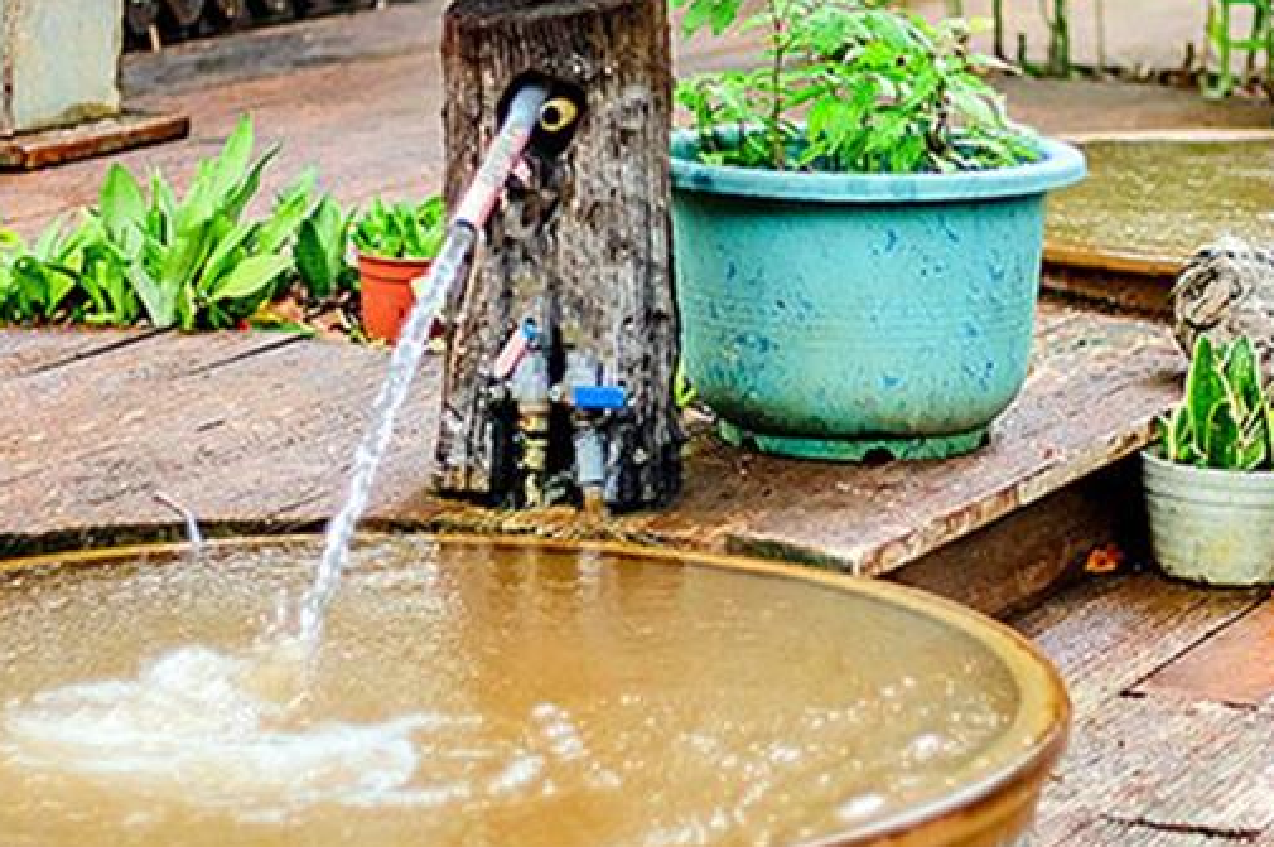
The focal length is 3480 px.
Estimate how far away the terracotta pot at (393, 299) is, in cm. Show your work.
Edges: (385, 257), (386, 346)
Real size ≈ 11.2 cm
Apparent size = √((386 − 385)² + (346 − 257)²) = 89 px
Distance = focal length × real size / apparent size = 3480 × 11.2 / 89 = 437.9 cm
